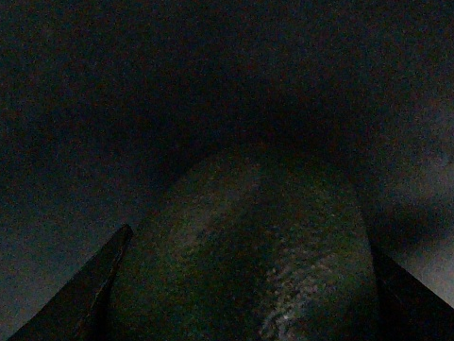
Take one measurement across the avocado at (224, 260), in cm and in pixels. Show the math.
True span ≈ 4.9 cm
Edge pixels: (122, 260), (372, 260)
Apparent span = 372 - 122 = 250 px
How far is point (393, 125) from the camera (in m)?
0.105
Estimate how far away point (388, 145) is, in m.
0.106
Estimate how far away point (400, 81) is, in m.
0.103
